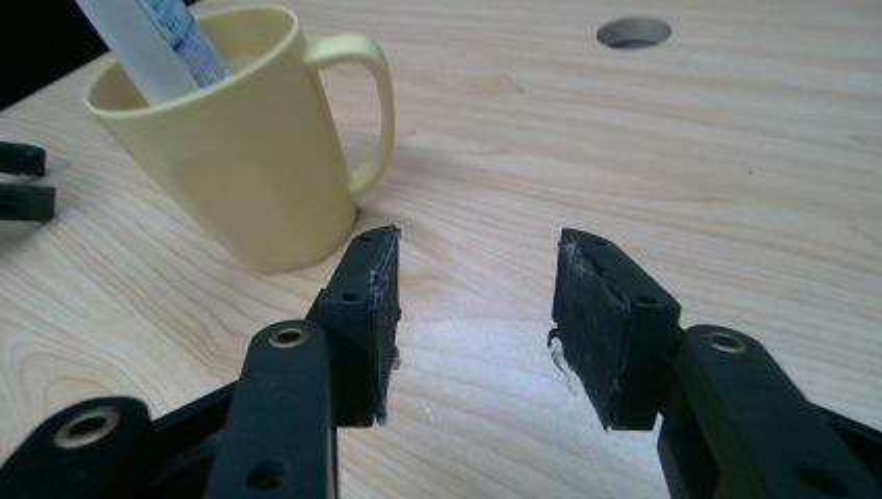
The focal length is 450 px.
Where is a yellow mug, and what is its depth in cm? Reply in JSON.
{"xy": [238, 148], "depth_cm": 16.8}
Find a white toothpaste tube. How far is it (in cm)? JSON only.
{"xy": [157, 42], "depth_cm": 15.2}
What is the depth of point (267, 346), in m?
0.068
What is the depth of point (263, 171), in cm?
17.9
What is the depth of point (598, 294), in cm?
8.4
